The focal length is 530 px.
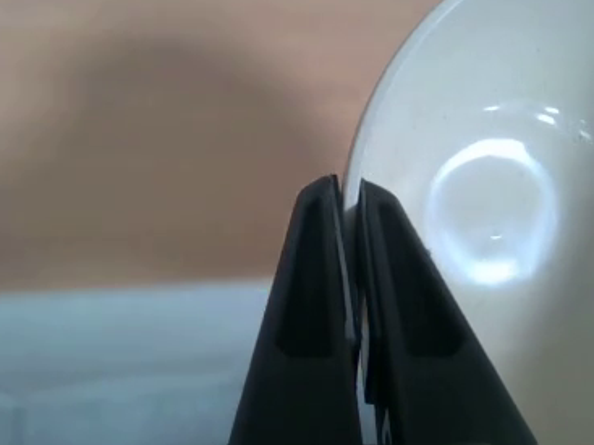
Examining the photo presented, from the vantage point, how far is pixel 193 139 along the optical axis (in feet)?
0.991

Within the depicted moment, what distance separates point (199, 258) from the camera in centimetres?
27.8

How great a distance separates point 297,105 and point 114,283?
14.9 centimetres

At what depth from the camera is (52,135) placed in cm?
28.3

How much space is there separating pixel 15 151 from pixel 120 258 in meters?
0.079

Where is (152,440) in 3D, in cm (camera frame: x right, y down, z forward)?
(-24.2, 36.9, 89.2)

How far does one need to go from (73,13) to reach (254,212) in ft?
0.524

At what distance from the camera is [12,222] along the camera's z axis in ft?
0.866

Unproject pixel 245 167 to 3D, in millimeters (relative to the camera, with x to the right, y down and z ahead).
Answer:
(-29, -31, 303)

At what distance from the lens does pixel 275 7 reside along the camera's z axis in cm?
33.9

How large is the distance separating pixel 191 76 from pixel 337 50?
0.307ft

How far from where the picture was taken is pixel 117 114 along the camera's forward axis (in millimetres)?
297

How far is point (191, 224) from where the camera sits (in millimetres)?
284

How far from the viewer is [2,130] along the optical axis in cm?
27.8

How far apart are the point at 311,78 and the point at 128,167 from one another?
0.124 m

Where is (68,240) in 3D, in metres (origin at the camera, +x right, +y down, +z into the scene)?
(-0.115, 0.009, 0.268)

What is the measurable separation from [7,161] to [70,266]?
0.214ft

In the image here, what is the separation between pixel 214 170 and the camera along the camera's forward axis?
0.977ft
